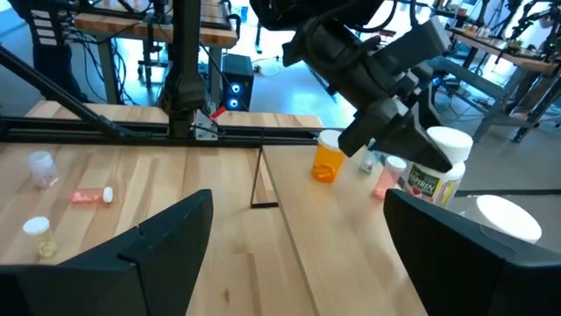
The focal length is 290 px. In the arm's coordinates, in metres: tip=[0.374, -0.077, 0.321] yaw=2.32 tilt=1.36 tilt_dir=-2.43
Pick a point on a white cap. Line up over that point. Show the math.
White cap: at (454, 141)
Going straight down, the gripper lands: below the image
Offset right in the image ≈ 0.171 m
Offset up in the image ≈ 0.159 m
Image right, in the arm's axes = (cos(yaw), sin(yaw)) = (cos(2.32), sin(2.32)) = (-0.681, 0.732)
Image up, in the arm's axes = (-sin(yaw), cos(yaw)) = (-0.732, -0.681)
Move = offset right × image right + offset up × image up = 0.171 × (-0.681, 0.732) + 0.159 × (-0.732, -0.681) = (-0.233, 0.017) m
Target = tip + move = (0.374, -0.077) + (-0.233, 0.017) = (0.141, -0.060) m
Length of the move = √((-0.233)² + 0.017²) = 0.234 m
Lined up to begin with (within 0.02 m)? 0.234 ≥ 0.02, so no
